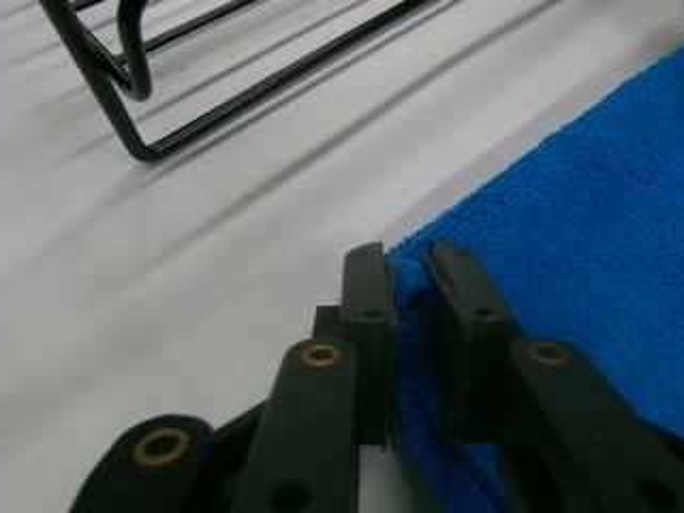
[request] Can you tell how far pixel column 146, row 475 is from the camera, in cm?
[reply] approx. 5.2 centimetres
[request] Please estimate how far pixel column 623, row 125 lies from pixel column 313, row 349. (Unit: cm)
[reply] approx. 10.9 centimetres
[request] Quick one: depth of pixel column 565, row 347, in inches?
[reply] approx. 2.6 inches
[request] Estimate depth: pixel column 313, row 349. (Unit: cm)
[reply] approx. 6.7 centimetres
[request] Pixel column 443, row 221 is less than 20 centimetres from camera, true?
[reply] yes
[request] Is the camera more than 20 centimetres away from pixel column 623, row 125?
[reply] no
